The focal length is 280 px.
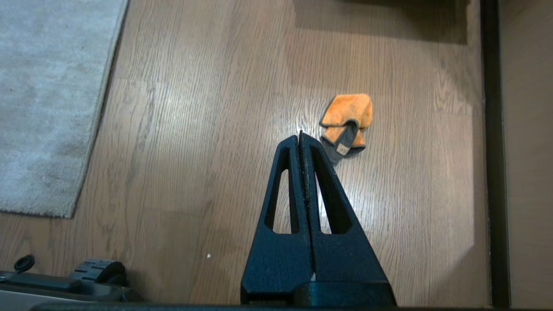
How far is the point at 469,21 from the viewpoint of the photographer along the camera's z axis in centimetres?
73.9

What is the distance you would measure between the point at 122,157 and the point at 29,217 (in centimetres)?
23.6

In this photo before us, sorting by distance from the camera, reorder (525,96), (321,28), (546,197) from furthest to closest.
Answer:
(321,28) → (525,96) → (546,197)

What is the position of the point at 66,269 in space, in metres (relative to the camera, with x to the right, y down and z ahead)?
(-0.451, 0.246, 0.597)

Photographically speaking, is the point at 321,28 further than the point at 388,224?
Yes

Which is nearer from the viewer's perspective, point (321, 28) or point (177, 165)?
point (177, 165)

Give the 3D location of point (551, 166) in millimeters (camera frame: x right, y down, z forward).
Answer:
(495, 21, 501)

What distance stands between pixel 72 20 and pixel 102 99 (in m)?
0.23

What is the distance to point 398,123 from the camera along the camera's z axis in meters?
0.67

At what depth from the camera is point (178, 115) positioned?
0.66 metres

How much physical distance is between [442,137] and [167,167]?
65.1cm

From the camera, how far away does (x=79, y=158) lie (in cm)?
63.1

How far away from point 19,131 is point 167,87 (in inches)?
13.86

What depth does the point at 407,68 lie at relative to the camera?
0.70 m

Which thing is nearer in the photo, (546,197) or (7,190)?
(546,197)

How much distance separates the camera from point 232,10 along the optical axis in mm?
722

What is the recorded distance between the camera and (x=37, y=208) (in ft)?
1.96

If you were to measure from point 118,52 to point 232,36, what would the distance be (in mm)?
287

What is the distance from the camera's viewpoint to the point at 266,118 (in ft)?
2.18

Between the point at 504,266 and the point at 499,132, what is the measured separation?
287 millimetres

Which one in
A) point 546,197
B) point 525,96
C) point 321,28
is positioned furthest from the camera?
point 321,28

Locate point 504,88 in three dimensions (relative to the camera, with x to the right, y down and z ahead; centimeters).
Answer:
(50.8, -15.0, 62.0)

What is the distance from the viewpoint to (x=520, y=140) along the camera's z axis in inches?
22.33
